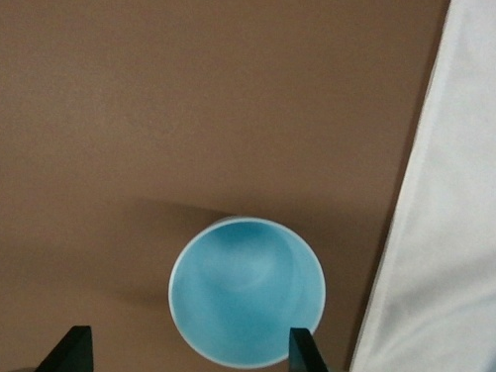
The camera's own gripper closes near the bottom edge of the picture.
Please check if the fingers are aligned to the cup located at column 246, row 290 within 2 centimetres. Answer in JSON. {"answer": false}
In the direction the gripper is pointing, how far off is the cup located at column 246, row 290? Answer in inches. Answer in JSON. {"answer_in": 4.1}
